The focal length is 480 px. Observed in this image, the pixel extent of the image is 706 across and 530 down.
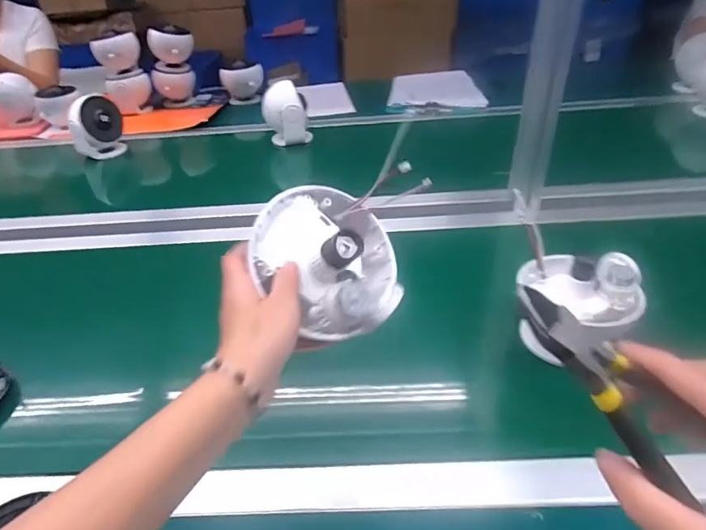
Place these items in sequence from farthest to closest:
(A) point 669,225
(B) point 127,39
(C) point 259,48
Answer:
(C) point 259,48 → (B) point 127,39 → (A) point 669,225

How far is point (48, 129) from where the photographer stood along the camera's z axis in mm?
1204

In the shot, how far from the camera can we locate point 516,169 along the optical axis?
78.0cm

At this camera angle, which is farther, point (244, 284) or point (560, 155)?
point (560, 155)

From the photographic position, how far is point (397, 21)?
86.29 inches

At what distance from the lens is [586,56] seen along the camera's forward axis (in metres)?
2.417

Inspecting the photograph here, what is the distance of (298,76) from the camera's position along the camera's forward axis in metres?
2.519

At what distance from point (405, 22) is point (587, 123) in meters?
0.909

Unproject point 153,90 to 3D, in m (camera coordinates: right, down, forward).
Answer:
(-0.562, -0.490, 1.304)

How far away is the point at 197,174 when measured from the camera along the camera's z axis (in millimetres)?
1479

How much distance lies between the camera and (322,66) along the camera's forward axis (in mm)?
2698

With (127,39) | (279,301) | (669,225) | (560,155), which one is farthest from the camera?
(560,155)

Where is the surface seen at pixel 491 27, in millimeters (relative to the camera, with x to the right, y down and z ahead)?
(596, -1029, 2111)

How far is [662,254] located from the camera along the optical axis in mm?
1096

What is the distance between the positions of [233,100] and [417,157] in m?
0.560

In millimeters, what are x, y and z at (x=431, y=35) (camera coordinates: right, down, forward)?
(357, -1052, 2217)

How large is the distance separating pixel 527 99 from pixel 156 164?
42.80 inches

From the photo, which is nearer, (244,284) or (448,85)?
(244,284)

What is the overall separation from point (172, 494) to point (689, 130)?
138.6 cm

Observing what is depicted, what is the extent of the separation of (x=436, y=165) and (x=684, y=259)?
58.0 centimetres

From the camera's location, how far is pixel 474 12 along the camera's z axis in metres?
2.146

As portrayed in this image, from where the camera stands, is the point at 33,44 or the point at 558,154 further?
the point at 558,154

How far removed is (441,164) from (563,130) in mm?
1148
